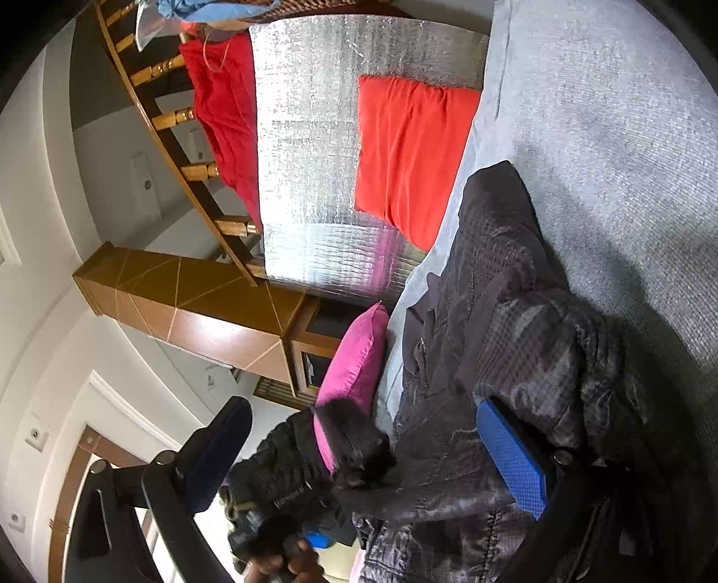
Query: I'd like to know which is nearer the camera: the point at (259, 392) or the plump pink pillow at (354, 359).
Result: The plump pink pillow at (354, 359)
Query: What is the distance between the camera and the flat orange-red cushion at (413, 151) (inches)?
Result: 20.8in
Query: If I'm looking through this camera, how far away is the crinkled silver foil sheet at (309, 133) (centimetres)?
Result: 69.2cm
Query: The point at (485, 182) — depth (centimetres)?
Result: 17.9cm
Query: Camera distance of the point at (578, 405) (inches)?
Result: 2.7in
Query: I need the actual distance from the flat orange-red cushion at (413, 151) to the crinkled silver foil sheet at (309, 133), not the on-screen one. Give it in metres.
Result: 0.335m
